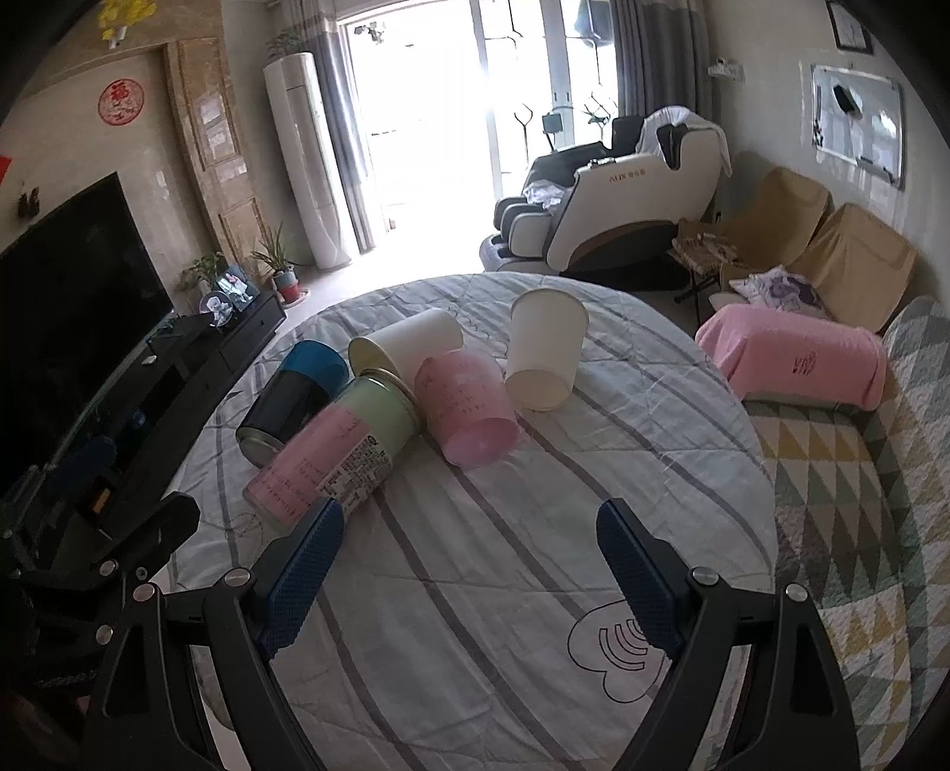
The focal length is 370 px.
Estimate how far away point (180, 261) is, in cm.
140.9
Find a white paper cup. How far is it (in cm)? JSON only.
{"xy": [549, 319], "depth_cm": 28.8}
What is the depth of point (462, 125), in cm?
223.4
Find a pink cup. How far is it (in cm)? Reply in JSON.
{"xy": [463, 397], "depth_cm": 24.0}
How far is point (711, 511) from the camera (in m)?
0.206
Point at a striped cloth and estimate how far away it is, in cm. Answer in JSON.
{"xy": [469, 630], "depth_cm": 18.0}
